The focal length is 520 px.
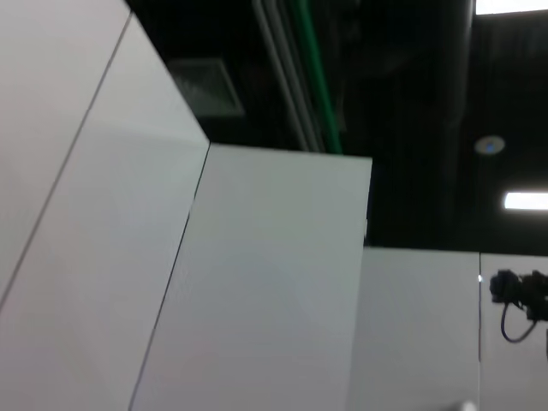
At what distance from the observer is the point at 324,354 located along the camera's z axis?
38.67 inches

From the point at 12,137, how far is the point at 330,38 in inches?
102.89

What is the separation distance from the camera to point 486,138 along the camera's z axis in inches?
136.14

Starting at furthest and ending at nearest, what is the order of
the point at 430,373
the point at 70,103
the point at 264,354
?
the point at 430,373 → the point at 264,354 → the point at 70,103

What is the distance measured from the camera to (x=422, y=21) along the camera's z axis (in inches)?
113.23

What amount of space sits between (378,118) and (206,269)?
255.9cm

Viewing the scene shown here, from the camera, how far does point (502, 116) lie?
3.343 meters

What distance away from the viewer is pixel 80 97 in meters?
0.786

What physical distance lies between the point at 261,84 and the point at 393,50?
0.791 metres

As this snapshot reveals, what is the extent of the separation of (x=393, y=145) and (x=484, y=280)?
1.857 metres

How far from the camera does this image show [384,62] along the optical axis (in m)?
3.097

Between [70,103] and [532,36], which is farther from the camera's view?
[532,36]

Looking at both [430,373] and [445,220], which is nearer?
[430,373]

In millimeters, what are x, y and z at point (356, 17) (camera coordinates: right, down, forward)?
(493, -1069, 2942)

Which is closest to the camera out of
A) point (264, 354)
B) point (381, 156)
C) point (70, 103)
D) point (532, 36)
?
point (70, 103)

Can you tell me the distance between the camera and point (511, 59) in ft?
10.089

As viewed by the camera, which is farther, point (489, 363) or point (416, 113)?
point (416, 113)

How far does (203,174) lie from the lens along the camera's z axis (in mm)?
1162

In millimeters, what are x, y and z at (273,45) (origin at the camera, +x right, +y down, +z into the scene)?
(27, -870, 2804)

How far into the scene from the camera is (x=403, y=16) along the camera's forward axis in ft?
9.505

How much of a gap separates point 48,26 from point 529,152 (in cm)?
343.4

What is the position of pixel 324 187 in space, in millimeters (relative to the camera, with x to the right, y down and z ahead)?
(122, -44, 1138)

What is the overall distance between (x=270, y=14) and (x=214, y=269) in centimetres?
200.5
